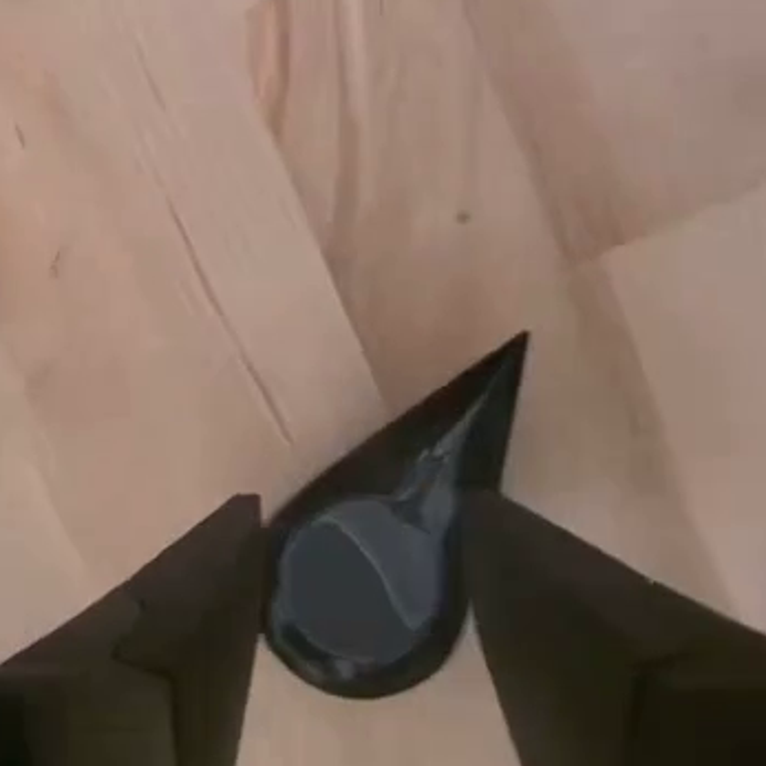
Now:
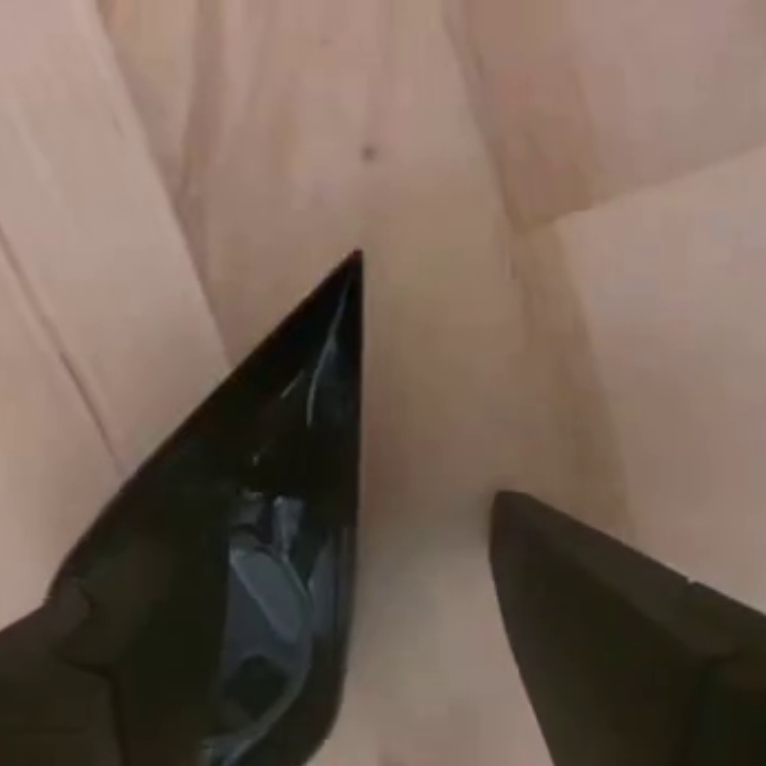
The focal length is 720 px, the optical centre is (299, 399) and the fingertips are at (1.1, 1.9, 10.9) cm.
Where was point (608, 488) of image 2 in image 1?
[654, 444]
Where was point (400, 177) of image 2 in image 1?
[486, 233]
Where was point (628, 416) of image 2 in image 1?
[665, 389]
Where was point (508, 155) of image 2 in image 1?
[561, 210]
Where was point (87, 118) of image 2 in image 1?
[267, 207]
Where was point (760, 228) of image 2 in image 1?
[752, 250]
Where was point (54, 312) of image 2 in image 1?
[247, 342]
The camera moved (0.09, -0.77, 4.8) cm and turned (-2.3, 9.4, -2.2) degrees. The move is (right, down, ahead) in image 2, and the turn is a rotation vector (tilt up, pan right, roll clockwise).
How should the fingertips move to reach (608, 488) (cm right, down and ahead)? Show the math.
Match in image 1: (654, 444)
Lens distortion: small
Without the rotation = (654, 444) rotated by (2.3, -9.4, 2.2) degrees = (515, 424)
Shift in x = 515 − 608 = -93 px
Pixels from centre = 515 − 299 = 216 px
Depth = (focal length × move right − pixels from centre × move ahead) / shift = (720 × 0.09 − 216 × 4.8) / (-93) = (64.8 − 1036.8) / (-93) = -972 / (-93) = 10.5 cm
Right of the camera = (x − centre x) × depth / focal length = (608 − 299) × 10.5 / 720 = 4.5 cm
Down from the camera = (y − centre y) × depth / focal length = (488 − 399) × 10.5 / 720 = 1.3 cm
Offset = (right, down, depth) − fingertips = (4.5, 1.3, 10.5) − (1.1, 1.9, 10.9) = (3.4, -0.6, -0.4) cm
Would closing now pinch that exact spot? maybe
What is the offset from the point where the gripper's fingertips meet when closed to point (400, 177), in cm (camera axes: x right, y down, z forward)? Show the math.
Match in image 1: (486, 233)
Lens distortion: small
Without the rotation = (486, 233) rotated by (2.3, -9.4, 2.2) degrees = (372, 212)
Shift in y = 212 − 177 = 35 px
Pixels from centre = 212 − 399 = -187 px
Depth = (focal length × move down − pixels from centre × move ahead) / shift = (720 × (-0.77) − (-187) × 4.8) / 35 = (-554.4 − (-897.6)) / 35 = 343.2 / 35 = 9.8 cm
Right of the camera = (x − centre x) × depth / focal length = (400 − 299) × 9.8 / 720 = 1.4 cm
Down from the camera = (y − centre y) × depth / focal length = (177 − 399) × 9.8 / 720 = -3.0 cm
Offset = (right, down, depth) − fingertips = (1.4, -3.0, 9.8) − (1.1, 1.9, 10.9) = (0.3, -4.9, -1.1) cm
Would closing now pinch that exact spot? no
